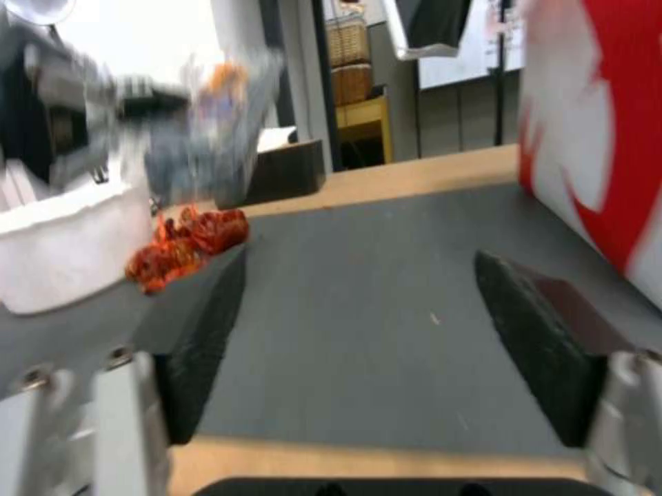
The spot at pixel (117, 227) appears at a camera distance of 442 mm.
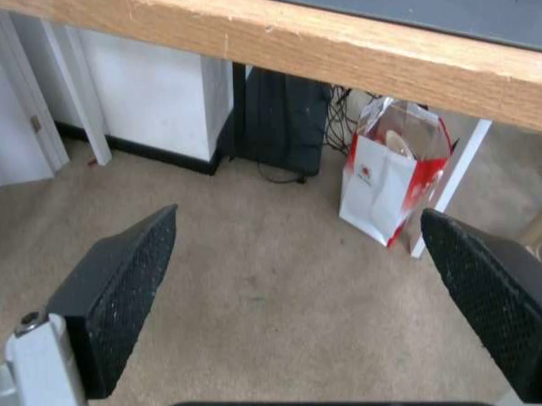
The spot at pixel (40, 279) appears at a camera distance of 918 mm.
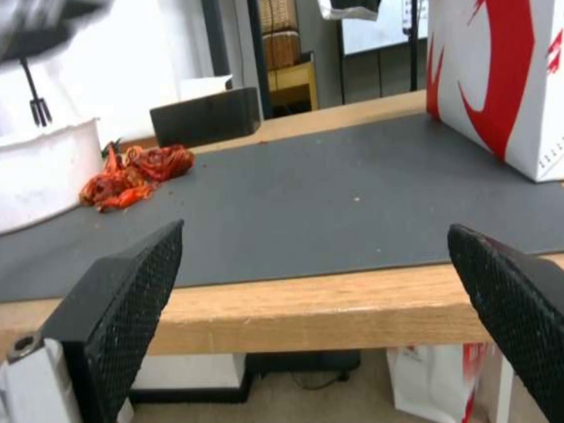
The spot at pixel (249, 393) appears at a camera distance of 1204 mm.
